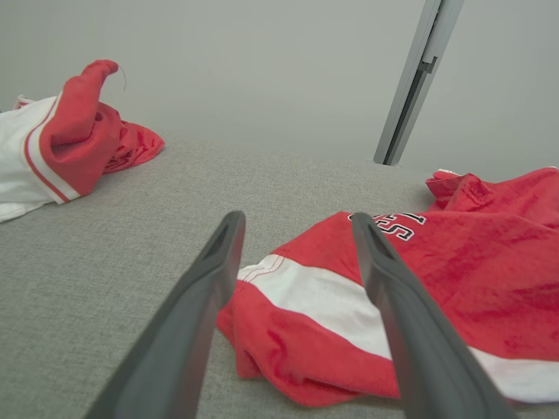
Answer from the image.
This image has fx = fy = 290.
* **nearer to lens (pixel x=356, y=65 / pixel x=92, y=334):** pixel x=92, y=334
* **pixel x=423, y=224 distance from viewpoint:** 17.9 cm
* **additional distance pixel x=178, y=263 beyond pixel x=206, y=260:** 13.1 cm
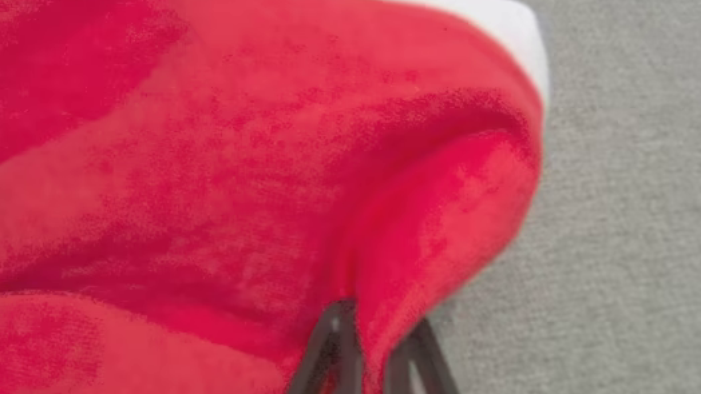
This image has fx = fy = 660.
* **pixel x=642, y=128 distance from viewpoint:** 16.8 cm
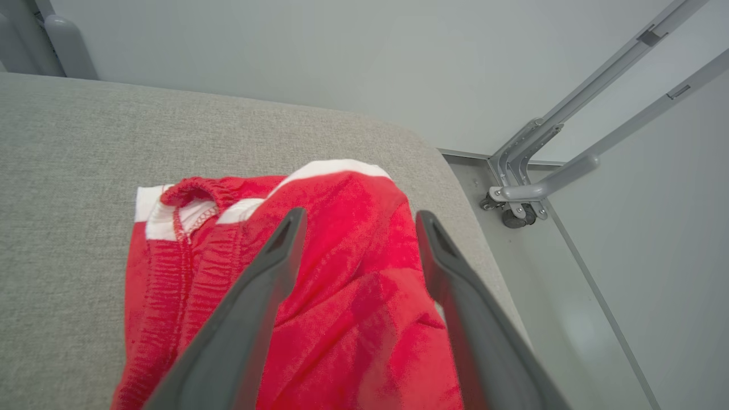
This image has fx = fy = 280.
* **pixel x=161, y=15 distance from viewpoint:** 37.1 cm
